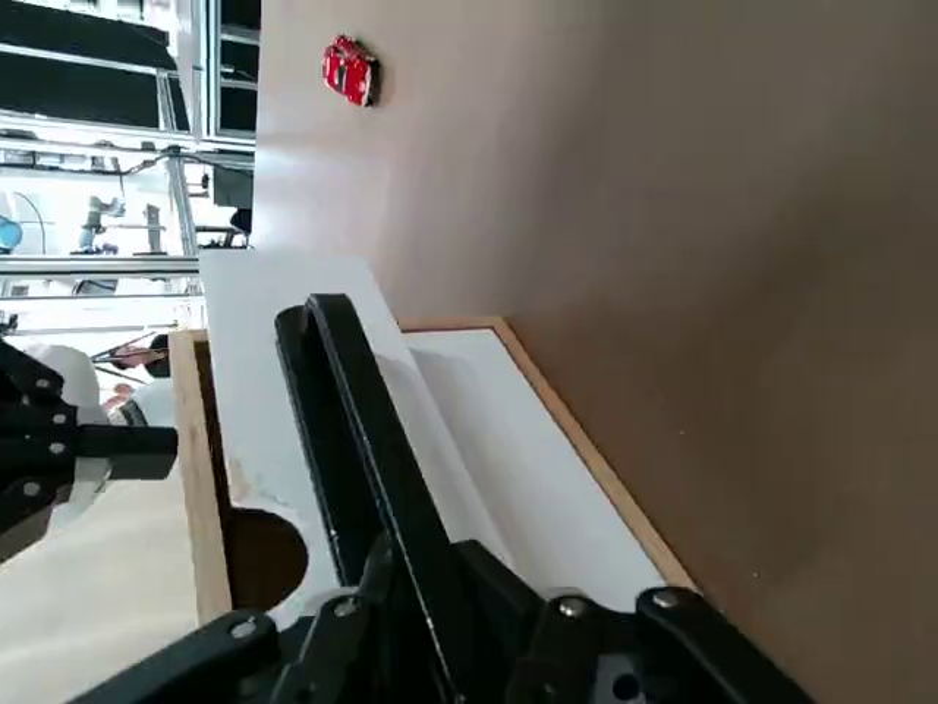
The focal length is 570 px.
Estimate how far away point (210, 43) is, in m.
1.774
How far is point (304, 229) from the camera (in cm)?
88.9
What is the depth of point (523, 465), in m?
0.298
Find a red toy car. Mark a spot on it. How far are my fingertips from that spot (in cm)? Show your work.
Where the fingertips would meet: pixel (439, 553), depth: about 15.6 cm
Red toy car: pixel (349, 69), depth: about 57.5 cm
Ahead = object depth - fingertip depth = 57.5 - 15.6 = 41.9 cm
Right of the fingertips: about -11.5 cm
Down from the fingertips: about -34.5 cm
Straight-line distance = sqrt(ahead^2 + right^2 + down^2) = sqrt(41.9^2 + (-11.5)^2 + (-34.5)^2) = 55.5 cm
